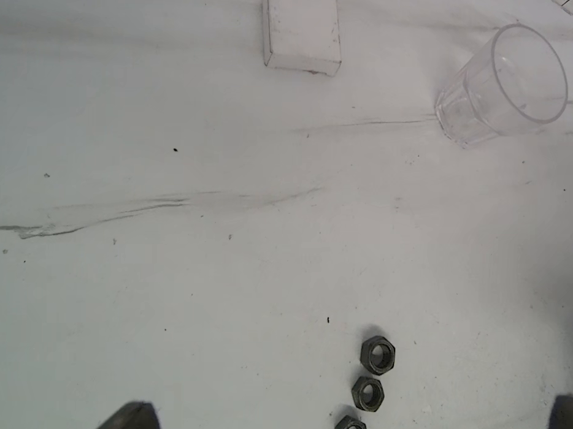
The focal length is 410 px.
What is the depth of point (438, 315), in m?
0.354
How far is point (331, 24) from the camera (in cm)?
35.3
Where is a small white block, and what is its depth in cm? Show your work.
Pixel: (303, 46)
Opposite edges: (264, 29), (338, 29)
Size in pixels = 338 − 264 = 74 px
Physical size ≈ 6.3 cm
Depth = focal length × physical size / size in pixels = 410 × 6.3 / 74 = 34.9 cm
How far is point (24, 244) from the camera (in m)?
0.247
